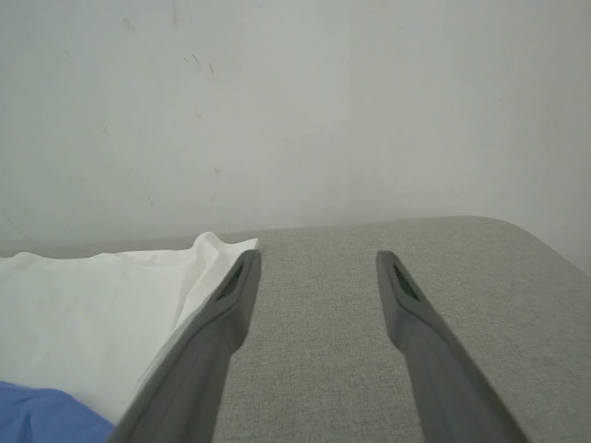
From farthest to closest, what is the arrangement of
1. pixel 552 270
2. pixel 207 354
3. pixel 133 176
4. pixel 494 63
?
pixel 133 176, pixel 494 63, pixel 552 270, pixel 207 354

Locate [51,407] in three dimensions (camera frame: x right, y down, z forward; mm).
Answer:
(-149, 113, 189)

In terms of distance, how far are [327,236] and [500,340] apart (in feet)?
0.691

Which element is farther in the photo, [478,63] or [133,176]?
[133,176]

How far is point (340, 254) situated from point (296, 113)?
238 mm

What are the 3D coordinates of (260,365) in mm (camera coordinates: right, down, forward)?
(-26, 103, 222)

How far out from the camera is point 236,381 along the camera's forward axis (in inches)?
8.34

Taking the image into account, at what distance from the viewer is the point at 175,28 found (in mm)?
402

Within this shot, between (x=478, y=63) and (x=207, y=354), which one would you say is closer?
(x=207, y=354)

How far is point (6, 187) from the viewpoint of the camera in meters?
0.524

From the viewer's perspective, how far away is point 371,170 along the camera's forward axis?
20.04 inches

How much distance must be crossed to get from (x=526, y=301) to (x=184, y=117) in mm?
483

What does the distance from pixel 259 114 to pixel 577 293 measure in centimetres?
44.3

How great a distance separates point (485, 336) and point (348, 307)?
0.111 metres

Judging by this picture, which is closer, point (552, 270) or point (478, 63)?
point (552, 270)

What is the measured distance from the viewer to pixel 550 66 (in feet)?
1.375

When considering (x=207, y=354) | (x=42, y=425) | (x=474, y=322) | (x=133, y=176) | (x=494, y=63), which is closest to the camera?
(x=207, y=354)

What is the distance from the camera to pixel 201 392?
64 millimetres

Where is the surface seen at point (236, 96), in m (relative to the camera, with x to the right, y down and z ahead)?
(-0.086, -0.180, 0.448)

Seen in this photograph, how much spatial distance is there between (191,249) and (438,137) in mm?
407

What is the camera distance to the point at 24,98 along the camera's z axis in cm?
44.7

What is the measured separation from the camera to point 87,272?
340 millimetres

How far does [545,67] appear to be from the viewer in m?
0.420
